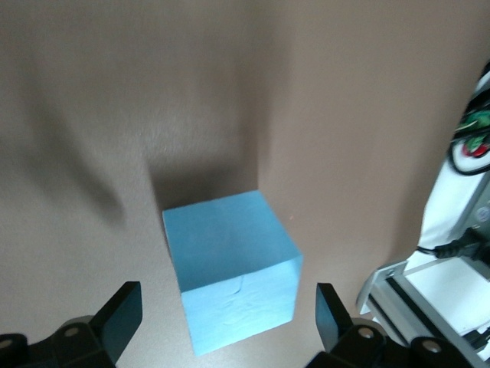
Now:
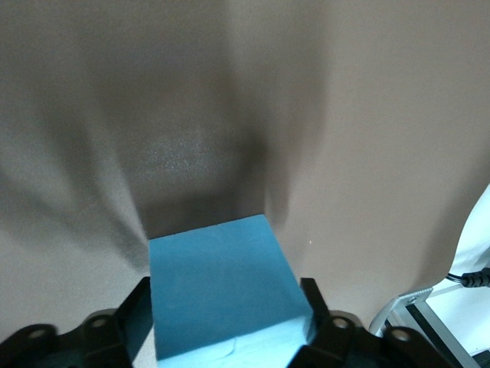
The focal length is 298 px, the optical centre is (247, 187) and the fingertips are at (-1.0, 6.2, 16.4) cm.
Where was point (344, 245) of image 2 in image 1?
[322, 220]
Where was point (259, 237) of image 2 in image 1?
[255, 206]
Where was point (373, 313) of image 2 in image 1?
[357, 286]
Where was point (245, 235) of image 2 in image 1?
[244, 205]
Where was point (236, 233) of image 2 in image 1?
[236, 204]
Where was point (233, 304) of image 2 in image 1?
[238, 253]
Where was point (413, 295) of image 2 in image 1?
[391, 268]
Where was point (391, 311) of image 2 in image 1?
[373, 284]
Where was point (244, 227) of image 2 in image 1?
[242, 200]
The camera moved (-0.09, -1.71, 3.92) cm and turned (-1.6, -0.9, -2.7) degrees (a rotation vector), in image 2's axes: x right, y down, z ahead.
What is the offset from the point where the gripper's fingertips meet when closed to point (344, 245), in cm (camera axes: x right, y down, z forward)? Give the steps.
In image 1: (322, 220)
Lens distortion: small
Without the rotation = (322, 220) rotated by (1.6, 0.9, 2.7) degrees = (325, 215)
Disparity in y = 215 - 245 = -30 px
Pixels from centre = 215 - 187 = 28 px
Depth = (focal length * move down - pixels from centre * move ahead) / disparity = (298 * (-1.71) - 28 * 3.92) / (-30) = (-509.58 - 109.76) / (-30) = -619.34 / (-30) = 20.6 cm
Right of the camera = (x - centre x) * depth / focal length = (344 - 247) * 20.6 / 298 = 6.7 cm
Down from the camera = (y - centre y) * depth / focal length = (245 - 187) * 20.6 / 298 = 4.0 cm
Offset = (right, down, depth) - fingertips = (6.7, 4.0, 20.6) - (-1.0, 6.2, 16.4) = (7.7, -2.2, 4.2) cm
If I closed now, would that point be between the fingertips? no
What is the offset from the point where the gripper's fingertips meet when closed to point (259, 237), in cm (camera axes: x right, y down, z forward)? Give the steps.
In image 1: (255, 206)
Lens distortion: small
Without the rotation = (255, 206) rotated by (1.6, 0.9, 2.7) degrees = (259, 198)
Disparity in y = 198 - 237 = -39 px
Pixels from centre = 198 - 187 = 11 px
Depth = (focal length * move down - pixels from centre * move ahead) / disparity = (298 * (-1.71) - 11 * 3.92) / (-39) = (-509.58 - 43.12) / (-39) = -552.7 / (-39) = 14.2 cm
Right of the camera = (x - centre x) * depth / focal length = (259 - 247) * 14.2 / 298 = 0.6 cm
Down from the camera = (y - centre y) * depth / focal length = (237 - 187) * 14.2 / 298 = 2.4 cm
Offset = (right, down, depth) - fingertips = (0.6, 2.4, 14.2) - (-1.0, 6.2, 16.4) = (1.6, -3.8, -2.2) cm
If I closed now, would that point be between the fingertips? no
